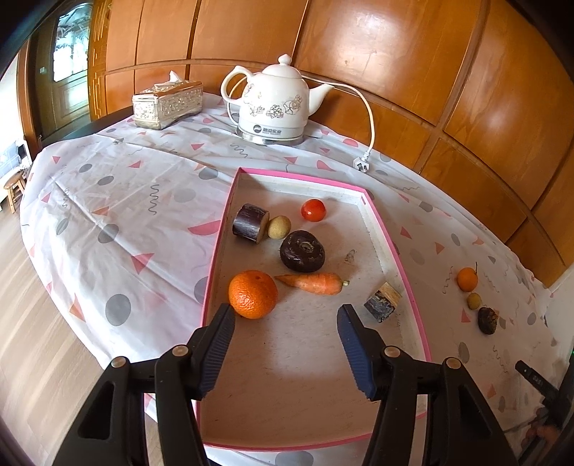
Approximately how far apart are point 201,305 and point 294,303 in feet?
0.264

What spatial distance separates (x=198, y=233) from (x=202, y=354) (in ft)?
0.564

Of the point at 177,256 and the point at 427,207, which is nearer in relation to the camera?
the point at 177,256

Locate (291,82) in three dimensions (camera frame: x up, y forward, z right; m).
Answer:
(0.315, 0.328, 0.011)

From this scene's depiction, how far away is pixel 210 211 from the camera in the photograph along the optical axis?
0.817 ft

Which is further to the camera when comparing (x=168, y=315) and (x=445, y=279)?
(x=445, y=279)

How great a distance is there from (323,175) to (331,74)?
294 mm

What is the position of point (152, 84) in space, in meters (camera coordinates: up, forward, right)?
(0.645, 0.557, -0.518)

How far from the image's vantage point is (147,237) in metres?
0.204

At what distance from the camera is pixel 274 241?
233 mm

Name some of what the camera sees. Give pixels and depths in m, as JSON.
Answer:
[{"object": "carrot", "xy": [311, 283], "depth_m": 0.193}, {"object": "dark round fruit", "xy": [302, 251], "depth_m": 0.203}, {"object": "pink-rimmed tray", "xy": [409, 299], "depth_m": 0.188}, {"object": "small yellowish fruit", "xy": [278, 227], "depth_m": 0.219}, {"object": "tomato", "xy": [313, 210], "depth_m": 0.253}, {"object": "silver tissue box", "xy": [166, 104], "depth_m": 0.372}]

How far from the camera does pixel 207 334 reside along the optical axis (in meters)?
0.086

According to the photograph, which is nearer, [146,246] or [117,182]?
[146,246]

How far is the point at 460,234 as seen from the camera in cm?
35.3

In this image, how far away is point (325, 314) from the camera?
190 millimetres

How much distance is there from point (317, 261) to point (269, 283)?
0.195 feet

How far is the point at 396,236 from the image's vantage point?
0.973ft

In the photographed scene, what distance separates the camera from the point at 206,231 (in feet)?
0.746
